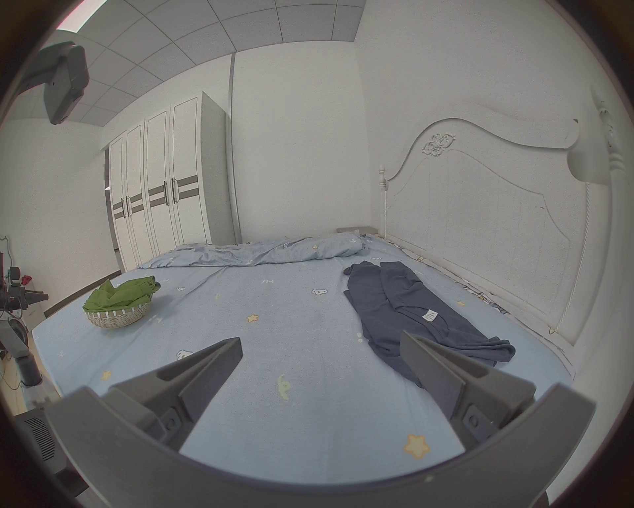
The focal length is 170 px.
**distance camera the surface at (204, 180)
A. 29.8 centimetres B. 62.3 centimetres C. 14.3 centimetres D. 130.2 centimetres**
D

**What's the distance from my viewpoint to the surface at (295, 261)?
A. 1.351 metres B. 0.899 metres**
B

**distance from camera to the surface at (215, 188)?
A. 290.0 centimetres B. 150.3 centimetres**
B

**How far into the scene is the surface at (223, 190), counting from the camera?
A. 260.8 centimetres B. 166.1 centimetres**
B

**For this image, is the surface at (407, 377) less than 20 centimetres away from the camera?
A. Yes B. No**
B

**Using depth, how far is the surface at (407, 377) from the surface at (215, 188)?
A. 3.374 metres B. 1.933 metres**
B

